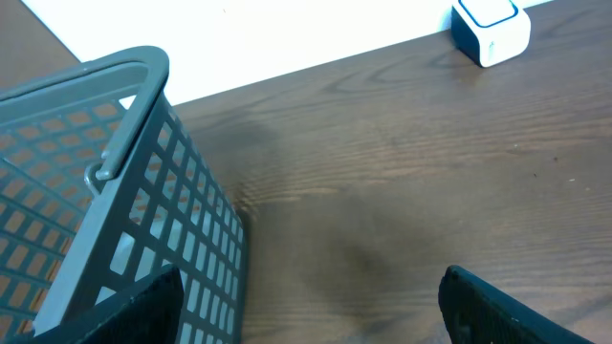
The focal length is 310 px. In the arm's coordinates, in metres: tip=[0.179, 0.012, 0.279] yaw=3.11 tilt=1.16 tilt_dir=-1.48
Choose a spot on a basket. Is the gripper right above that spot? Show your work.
Basket: at (147, 227)
Where the gripper would land: below the image
Error right in the image ≈ -0.141 m
Error up in the image ≈ 0.078 m
Image right, in the arm's axes = (cos(yaw), sin(yaw)) = (cos(3.11), sin(3.11)) = (-1.000, 0.032)
Image up, in the arm's axes = (-sin(yaw), cos(yaw)) = (-0.032, -1.000)
Move = error right * image right + error up * image up = -0.141 * (-1.000, 0.032) + 0.078 * (-0.032, -1.000) = (0.139, -0.083) m
New position = tip + move = (0.179, 0.012) + (0.139, -0.083) = (0.318, -0.071) m
Length of the move = sqrt(0.139^2 + (-0.083)^2) = 0.162 m
Lined up (within 0.02 m)? 0.162 >= 0.02, so no
